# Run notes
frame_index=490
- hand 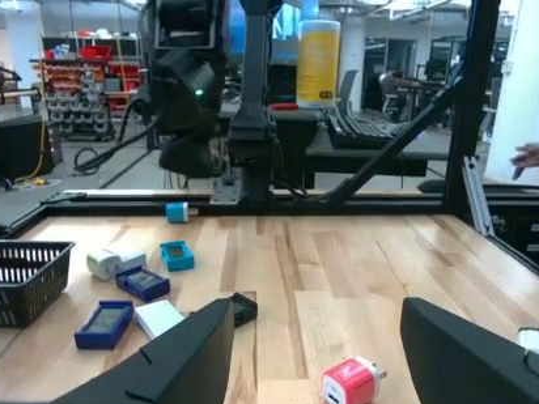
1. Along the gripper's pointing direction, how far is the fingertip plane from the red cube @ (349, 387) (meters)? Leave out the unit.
0.154
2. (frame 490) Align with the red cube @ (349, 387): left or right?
right
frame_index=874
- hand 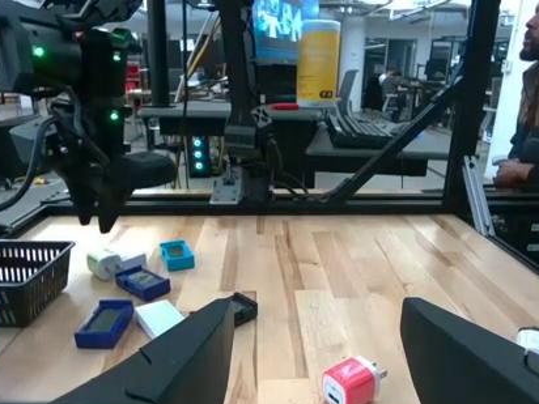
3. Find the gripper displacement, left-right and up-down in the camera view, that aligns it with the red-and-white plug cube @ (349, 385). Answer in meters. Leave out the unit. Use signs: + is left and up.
(-0.039, -0.148)
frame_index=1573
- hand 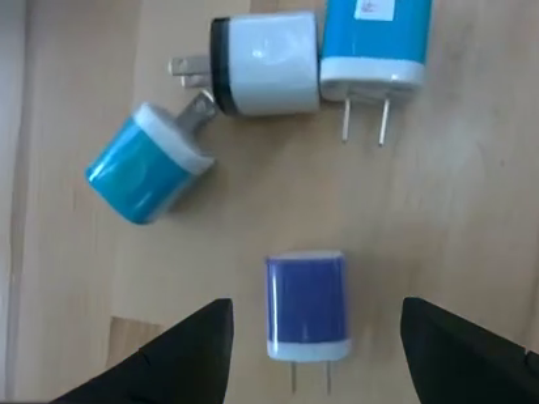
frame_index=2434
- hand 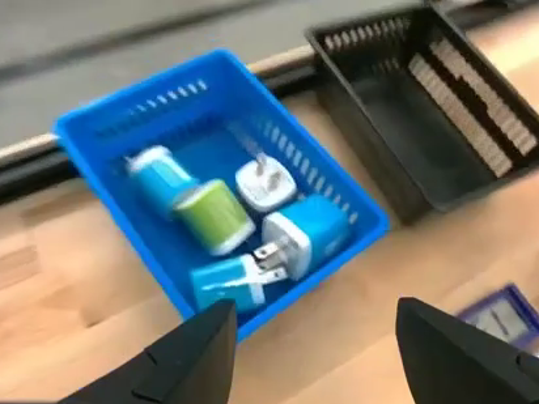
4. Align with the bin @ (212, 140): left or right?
left
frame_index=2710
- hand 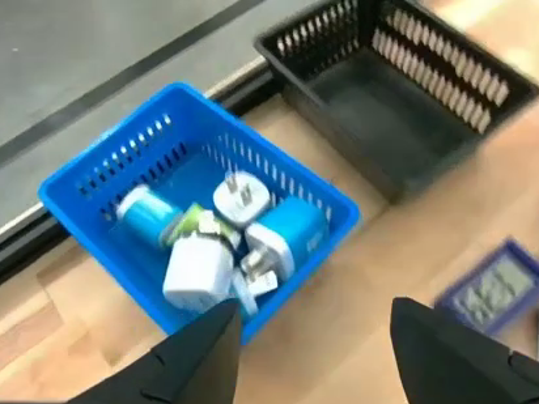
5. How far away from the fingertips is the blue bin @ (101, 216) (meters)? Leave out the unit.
0.211
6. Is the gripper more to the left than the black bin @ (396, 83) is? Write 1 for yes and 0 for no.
1
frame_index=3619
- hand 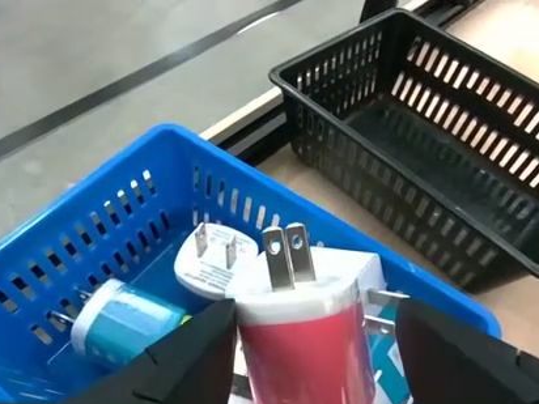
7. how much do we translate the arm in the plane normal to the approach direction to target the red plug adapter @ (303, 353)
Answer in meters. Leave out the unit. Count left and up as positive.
(+0.005, -0.005)
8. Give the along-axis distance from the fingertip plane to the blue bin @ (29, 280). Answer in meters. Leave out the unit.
0.038
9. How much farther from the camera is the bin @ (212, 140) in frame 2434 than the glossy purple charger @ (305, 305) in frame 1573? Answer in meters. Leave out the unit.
0.153
